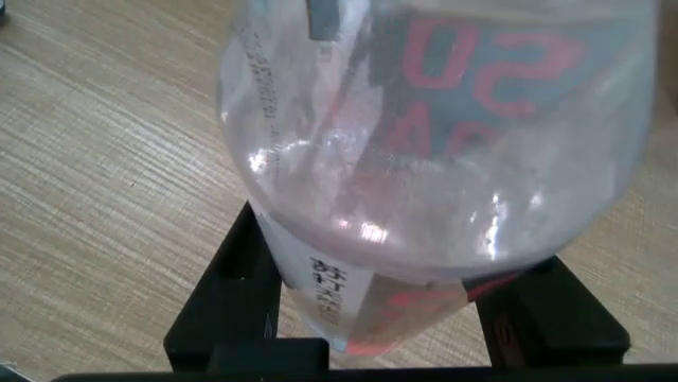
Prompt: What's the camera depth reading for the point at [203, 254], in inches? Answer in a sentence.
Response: The camera is 8.6 inches from the point at [203, 254].

